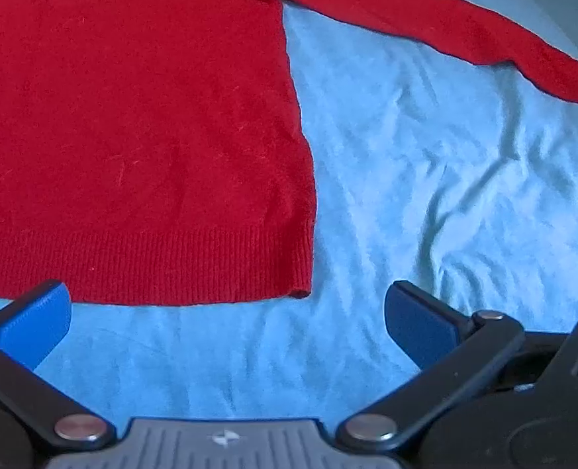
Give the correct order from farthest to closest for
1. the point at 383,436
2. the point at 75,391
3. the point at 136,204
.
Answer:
1. the point at 136,204
2. the point at 75,391
3. the point at 383,436

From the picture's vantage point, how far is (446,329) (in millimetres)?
103

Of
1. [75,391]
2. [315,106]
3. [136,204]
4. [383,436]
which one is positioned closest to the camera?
[383,436]

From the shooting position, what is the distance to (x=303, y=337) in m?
0.274

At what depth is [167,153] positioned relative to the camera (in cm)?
33.0

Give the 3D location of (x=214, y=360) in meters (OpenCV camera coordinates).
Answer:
(-0.039, 0.069, 0.260)

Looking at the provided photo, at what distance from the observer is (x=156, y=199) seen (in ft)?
1.010

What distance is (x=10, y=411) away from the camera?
0.200 feet

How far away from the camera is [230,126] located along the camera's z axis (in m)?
0.353

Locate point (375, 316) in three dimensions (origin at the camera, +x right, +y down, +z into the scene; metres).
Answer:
(0.051, 0.049, 0.286)

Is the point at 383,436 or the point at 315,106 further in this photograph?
the point at 315,106

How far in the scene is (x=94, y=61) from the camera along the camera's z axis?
37.6cm

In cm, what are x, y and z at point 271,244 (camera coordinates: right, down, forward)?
(-1.0, 0.6, 30.1)

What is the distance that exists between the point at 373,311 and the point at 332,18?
310 millimetres

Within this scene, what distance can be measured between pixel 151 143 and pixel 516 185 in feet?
0.919

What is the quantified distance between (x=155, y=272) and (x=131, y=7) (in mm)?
296

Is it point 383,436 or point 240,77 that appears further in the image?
point 240,77

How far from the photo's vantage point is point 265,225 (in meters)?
0.308

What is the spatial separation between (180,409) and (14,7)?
432mm

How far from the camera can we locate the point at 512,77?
44.5 centimetres

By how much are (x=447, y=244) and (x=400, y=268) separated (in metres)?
0.041

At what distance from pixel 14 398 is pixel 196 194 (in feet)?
0.843

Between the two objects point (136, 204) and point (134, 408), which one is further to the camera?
point (136, 204)
